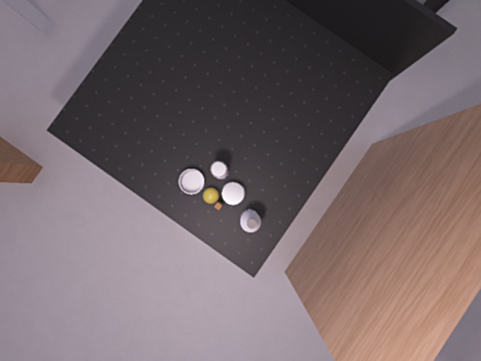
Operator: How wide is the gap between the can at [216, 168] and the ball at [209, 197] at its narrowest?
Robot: 3.8 cm
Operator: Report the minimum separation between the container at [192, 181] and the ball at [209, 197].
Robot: 1.2 cm
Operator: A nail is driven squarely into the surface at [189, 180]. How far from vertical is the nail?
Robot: 1°
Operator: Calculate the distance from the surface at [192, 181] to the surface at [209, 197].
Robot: 10.6 cm
